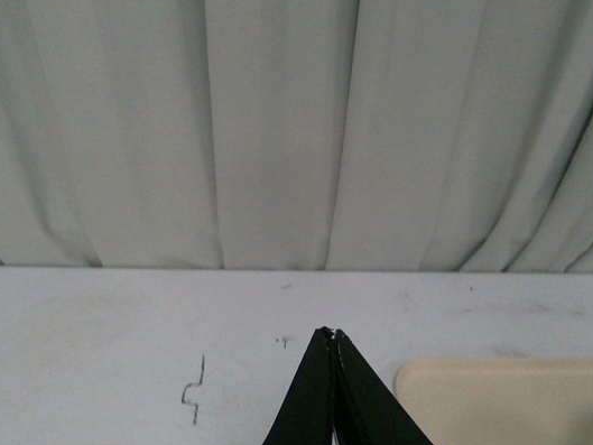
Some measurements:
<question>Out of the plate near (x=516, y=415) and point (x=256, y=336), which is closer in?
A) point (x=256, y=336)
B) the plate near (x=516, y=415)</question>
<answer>B)</answer>
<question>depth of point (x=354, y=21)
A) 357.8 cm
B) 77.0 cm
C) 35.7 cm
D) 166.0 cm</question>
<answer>C)</answer>
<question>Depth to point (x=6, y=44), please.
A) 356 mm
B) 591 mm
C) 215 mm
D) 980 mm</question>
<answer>A)</answer>
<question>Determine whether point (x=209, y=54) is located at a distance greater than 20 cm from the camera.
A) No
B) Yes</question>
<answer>B)</answer>
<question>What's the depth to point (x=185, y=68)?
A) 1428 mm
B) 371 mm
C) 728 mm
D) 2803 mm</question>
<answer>B)</answer>
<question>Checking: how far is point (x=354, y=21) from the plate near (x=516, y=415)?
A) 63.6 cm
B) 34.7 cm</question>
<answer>B)</answer>
